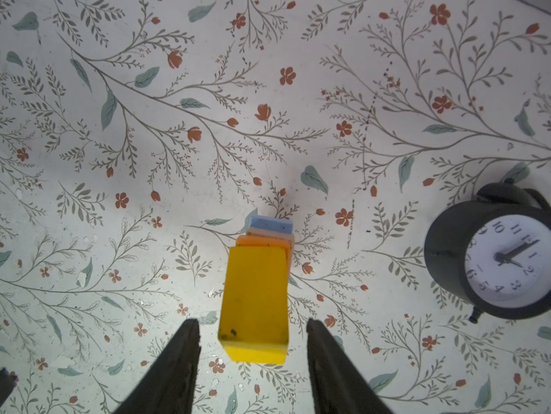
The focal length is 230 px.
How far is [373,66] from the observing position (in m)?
0.229

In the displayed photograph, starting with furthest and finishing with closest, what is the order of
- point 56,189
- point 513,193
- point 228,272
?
point 56,189 > point 513,193 > point 228,272

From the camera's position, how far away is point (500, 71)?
0.230m

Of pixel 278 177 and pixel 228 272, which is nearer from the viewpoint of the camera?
pixel 228 272

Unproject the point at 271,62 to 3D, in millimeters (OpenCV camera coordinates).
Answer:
(-5, -135, 228)

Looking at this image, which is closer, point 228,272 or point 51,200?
point 228,272

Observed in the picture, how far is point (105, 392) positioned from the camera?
0.253 metres

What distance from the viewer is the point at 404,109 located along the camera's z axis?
0.761ft

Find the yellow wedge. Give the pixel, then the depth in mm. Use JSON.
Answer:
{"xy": [255, 305], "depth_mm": 116}

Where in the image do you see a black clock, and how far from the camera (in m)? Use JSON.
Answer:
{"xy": [500, 258], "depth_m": 0.210}

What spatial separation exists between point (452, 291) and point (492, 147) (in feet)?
0.427

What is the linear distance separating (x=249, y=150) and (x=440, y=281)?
0.214 metres

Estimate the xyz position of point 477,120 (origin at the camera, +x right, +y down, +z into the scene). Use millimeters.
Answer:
(186, -75, 233)

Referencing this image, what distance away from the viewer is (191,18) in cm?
22.5

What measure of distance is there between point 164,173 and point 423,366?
0.323 m

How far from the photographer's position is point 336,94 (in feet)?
0.757

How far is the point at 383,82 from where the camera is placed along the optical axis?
0.230m

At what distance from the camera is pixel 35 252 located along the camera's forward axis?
0.242m

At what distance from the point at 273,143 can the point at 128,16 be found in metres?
0.198
